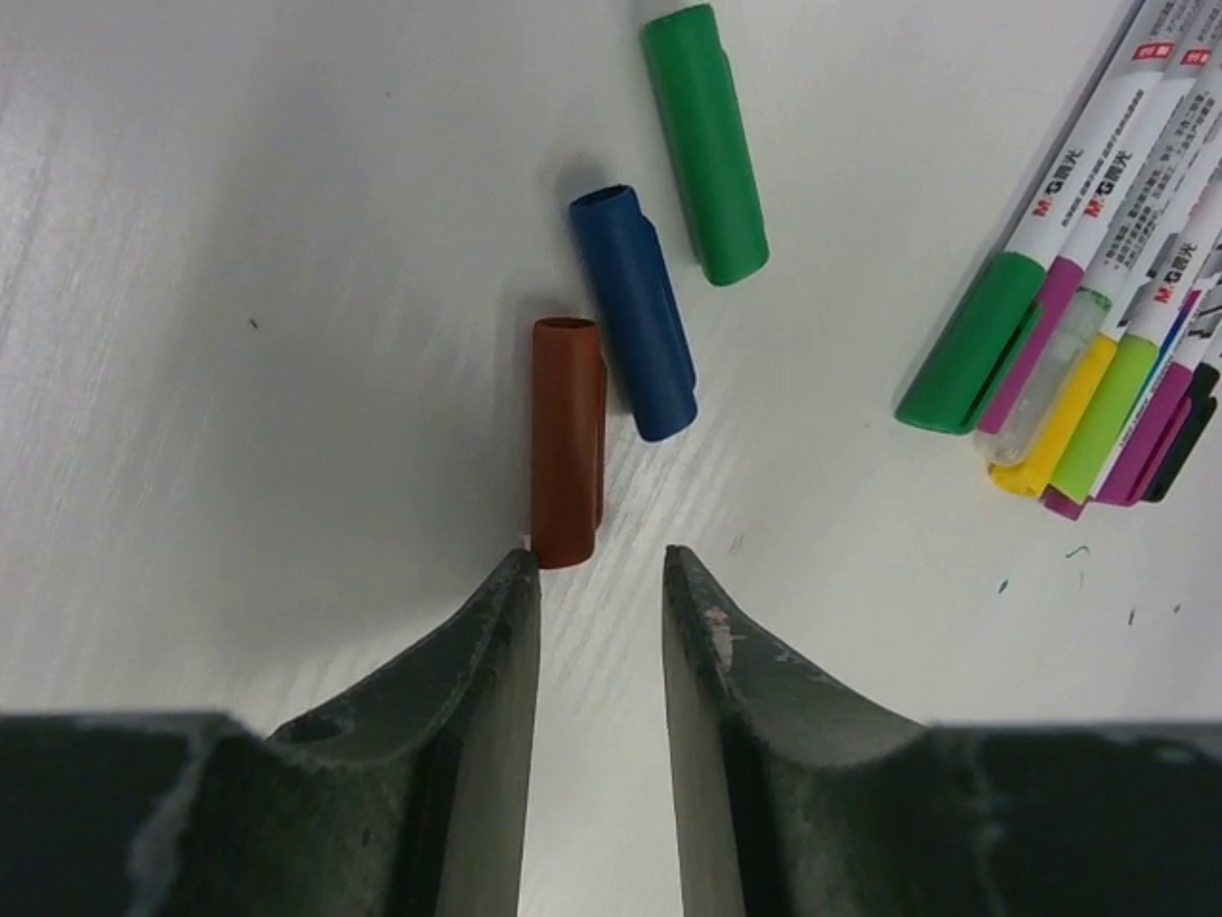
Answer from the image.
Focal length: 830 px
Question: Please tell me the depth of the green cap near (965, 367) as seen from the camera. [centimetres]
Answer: 17.4

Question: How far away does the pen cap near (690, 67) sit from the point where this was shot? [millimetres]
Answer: 124

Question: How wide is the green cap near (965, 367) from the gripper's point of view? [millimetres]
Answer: 16

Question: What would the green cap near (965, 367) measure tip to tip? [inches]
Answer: 1.6

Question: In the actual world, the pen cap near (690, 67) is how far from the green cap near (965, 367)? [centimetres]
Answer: 9.0

